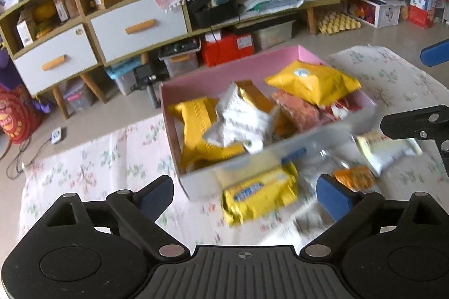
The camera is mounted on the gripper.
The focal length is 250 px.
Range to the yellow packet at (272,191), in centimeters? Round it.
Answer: 23 centimeters
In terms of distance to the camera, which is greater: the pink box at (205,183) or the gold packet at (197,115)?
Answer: The gold packet
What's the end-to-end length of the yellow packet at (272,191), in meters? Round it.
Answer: 0.08 meters
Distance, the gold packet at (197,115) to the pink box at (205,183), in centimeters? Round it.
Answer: 9 centimeters
